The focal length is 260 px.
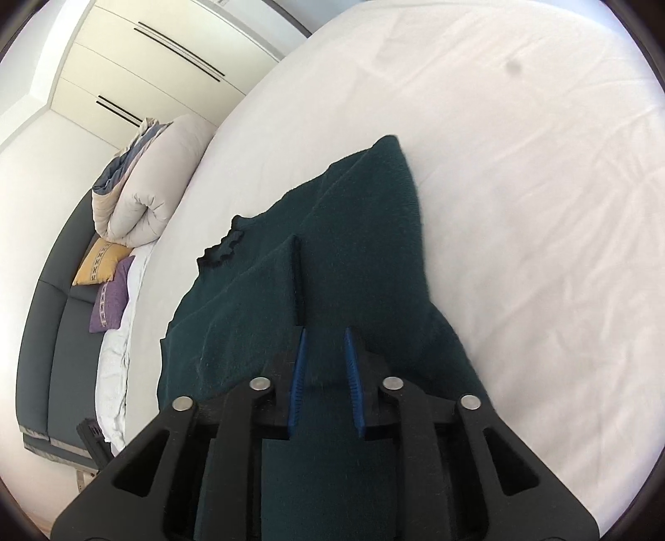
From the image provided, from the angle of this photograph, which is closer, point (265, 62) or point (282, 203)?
point (282, 203)

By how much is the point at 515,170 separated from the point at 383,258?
9.5 cm

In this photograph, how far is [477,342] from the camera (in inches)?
3.84

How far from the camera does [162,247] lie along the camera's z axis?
0.791m

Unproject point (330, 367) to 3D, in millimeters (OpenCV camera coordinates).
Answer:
(2, 57, 141)

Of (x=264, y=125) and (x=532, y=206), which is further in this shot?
(x=264, y=125)

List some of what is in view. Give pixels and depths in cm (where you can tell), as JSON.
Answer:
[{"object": "grey sofa", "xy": [55, 332]}, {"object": "sweater", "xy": [353, 258], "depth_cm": 15.9}]

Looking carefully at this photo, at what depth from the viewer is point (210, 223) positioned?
445 mm

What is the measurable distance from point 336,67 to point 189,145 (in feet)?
3.194

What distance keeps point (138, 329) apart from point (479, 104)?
0.989 metres

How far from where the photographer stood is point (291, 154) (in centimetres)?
30.6

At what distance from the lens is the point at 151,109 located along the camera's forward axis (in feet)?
5.059

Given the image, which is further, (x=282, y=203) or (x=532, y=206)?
(x=282, y=203)

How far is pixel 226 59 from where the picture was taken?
1399 mm

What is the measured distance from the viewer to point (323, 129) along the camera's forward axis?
27.5 centimetres

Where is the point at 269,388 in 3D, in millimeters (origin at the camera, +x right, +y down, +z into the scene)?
(-18, 37, 71)

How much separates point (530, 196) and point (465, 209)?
4.0cm

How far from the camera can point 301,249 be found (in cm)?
20.1
